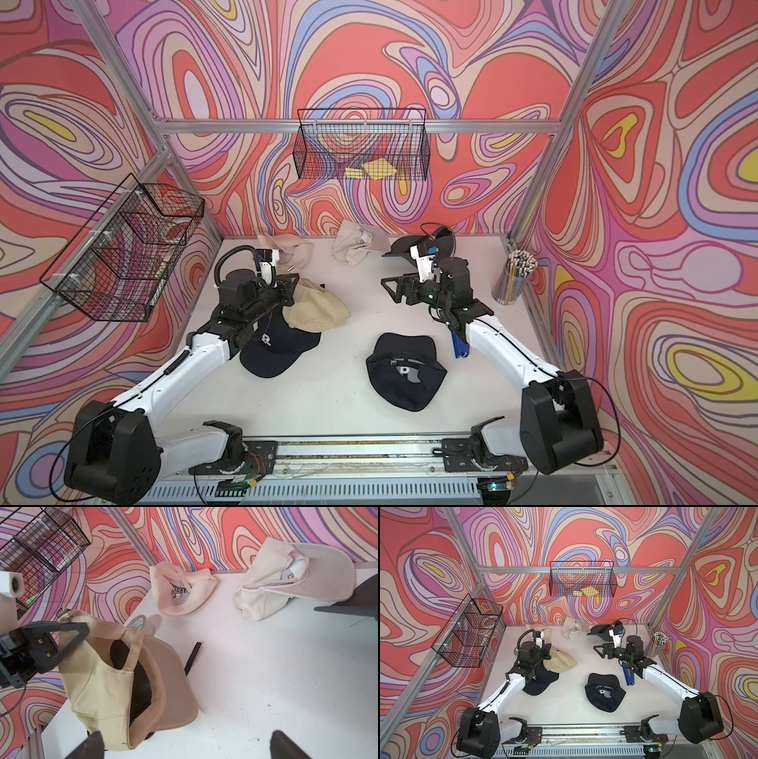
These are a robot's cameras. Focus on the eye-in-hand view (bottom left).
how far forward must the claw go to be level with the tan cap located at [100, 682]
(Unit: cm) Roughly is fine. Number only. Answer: 15
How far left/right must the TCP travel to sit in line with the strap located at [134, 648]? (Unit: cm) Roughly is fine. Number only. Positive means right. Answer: -8
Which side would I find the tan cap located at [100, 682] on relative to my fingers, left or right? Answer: left
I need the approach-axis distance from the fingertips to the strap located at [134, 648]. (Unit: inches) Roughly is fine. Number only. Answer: 7
